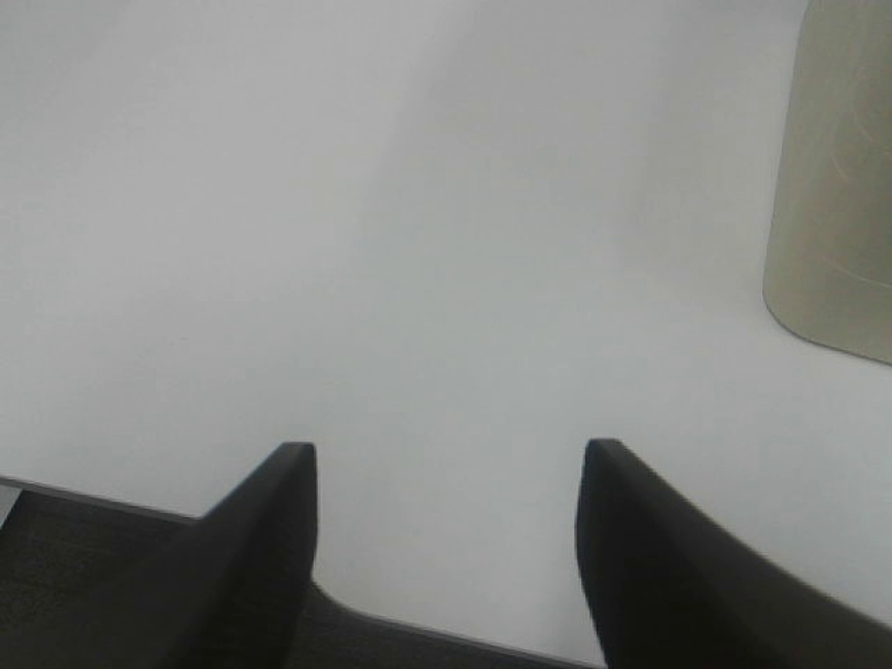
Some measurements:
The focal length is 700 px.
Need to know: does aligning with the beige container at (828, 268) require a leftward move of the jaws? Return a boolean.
False

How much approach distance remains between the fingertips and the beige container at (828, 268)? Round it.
8 inches forward.

